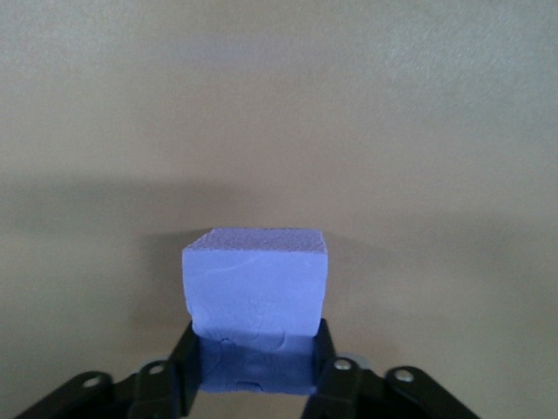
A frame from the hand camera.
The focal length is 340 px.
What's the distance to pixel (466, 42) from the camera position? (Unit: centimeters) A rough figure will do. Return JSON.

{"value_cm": 16}

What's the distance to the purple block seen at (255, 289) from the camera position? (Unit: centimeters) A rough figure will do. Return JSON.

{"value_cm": 13}

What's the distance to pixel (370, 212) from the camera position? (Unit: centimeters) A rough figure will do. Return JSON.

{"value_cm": 18}

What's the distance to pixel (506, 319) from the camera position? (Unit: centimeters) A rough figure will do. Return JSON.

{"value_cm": 20}

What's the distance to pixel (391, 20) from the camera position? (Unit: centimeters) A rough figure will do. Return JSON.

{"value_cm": 16}

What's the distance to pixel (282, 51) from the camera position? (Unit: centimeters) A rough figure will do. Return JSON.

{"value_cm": 16}

